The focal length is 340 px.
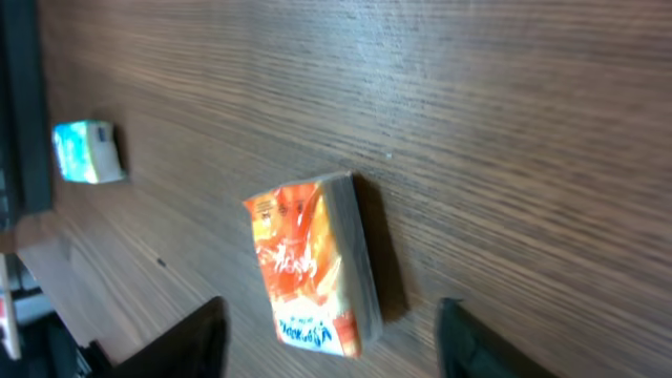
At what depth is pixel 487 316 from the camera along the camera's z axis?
0.415 feet

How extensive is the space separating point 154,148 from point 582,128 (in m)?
0.266

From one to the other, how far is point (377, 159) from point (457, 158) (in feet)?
0.110

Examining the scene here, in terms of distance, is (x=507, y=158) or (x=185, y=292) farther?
(x=185, y=292)

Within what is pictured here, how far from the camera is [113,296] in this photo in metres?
0.372

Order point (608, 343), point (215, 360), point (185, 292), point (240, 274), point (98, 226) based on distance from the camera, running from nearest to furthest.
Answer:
point (215, 360)
point (608, 343)
point (240, 274)
point (185, 292)
point (98, 226)

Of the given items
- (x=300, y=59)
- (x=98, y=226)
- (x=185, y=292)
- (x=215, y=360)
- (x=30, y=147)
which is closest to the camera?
(x=215, y=360)

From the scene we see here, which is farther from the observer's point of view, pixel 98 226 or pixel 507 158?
pixel 98 226

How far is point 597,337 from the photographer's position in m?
0.106

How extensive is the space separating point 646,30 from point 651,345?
89mm

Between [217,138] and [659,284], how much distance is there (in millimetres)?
208

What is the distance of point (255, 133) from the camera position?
18.9 centimetres

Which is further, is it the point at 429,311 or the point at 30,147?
the point at 30,147

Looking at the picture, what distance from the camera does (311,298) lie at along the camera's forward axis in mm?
142

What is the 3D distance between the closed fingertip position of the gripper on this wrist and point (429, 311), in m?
0.063

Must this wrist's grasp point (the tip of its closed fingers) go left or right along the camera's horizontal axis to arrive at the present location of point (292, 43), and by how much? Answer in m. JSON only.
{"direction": "left", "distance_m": 0.019}

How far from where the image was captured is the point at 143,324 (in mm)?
332

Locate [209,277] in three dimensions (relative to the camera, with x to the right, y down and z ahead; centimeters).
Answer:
(-8.8, 6.4, 24.2)

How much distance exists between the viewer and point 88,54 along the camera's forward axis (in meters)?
0.311

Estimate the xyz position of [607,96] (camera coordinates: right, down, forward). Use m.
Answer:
(0.078, -0.026, 0.096)

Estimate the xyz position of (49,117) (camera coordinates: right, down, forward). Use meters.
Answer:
(-0.343, -0.086, 0.409)

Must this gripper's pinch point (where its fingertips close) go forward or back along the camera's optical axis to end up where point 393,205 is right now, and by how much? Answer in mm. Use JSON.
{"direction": "forward", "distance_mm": 48}

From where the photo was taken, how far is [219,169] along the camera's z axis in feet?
0.701

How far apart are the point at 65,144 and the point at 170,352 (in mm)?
310

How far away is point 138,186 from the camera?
0.289 meters

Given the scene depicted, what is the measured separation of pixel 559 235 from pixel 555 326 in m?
0.031

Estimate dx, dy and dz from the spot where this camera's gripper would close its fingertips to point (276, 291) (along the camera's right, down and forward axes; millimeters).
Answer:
(-25, 12, 59)
